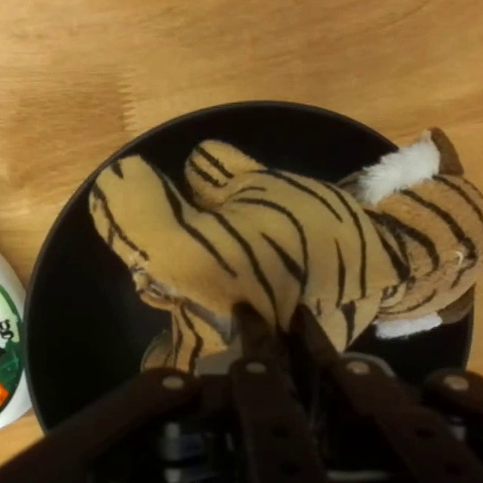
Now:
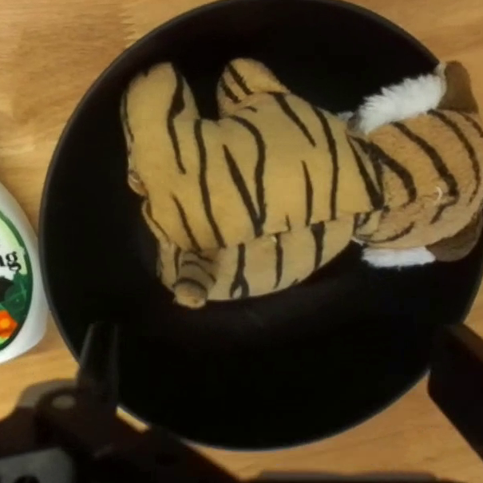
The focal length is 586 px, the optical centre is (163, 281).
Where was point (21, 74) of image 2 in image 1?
[19, 140]
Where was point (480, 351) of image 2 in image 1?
on the gripper
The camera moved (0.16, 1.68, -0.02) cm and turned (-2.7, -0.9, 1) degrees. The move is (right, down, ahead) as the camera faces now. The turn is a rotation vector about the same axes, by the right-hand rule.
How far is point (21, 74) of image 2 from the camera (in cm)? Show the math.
Same point in image 1: (19, 140)
Lens distortion: small
Without the rotation = (19, 140) rotated by (2.7, 0.9, -1) degrees = (24, 114)
Disparity in y = 114 − 74 = 40 px
Pixels from centre = 114 − 281 = -167 px
Depth = (focal length × move down − pixels from centre × move ahead) ÷ disparity = (586 × 1.68 − (-167) × (-0.02)) ÷ 40 = (984.48 − 3.34) ÷ 40 = 981.14 ÷ 40 = 24.5 cm
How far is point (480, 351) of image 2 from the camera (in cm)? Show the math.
Same point in image 1: it moves with the camera, so can't triangulate
Depth ≈ 13.8 cm
